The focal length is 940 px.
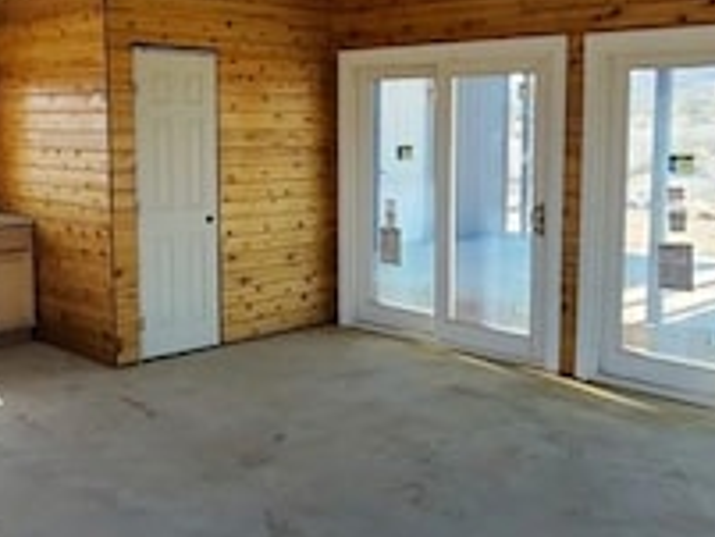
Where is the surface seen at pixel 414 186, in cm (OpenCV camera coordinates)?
(39, -56, 630)

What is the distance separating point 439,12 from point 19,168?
2994 mm

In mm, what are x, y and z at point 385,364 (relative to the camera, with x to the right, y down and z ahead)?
(180, 573, 5810)

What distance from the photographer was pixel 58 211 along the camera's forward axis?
19.9 feet

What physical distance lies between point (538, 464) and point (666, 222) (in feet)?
5.27

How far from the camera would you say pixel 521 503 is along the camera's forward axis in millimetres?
3825

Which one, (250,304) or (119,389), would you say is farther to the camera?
(250,304)

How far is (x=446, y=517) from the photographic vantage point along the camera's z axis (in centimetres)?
370

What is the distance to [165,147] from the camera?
19.1 ft

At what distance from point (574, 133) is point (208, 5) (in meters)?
2.42

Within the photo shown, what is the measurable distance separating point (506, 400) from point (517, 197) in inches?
51.9

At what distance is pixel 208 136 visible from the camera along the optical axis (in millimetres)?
6030

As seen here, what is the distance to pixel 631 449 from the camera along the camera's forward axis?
14.4ft

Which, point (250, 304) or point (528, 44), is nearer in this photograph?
point (528, 44)

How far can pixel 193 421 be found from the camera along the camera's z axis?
4.81 meters

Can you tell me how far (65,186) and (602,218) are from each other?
10.8ft

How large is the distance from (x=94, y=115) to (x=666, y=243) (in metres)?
3.37

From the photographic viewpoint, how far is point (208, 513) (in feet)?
12.3

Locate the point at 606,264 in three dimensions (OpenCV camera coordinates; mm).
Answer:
(1407, -30, 5288)

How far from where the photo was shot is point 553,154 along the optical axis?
17.7ft

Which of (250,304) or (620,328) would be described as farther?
(250,304)
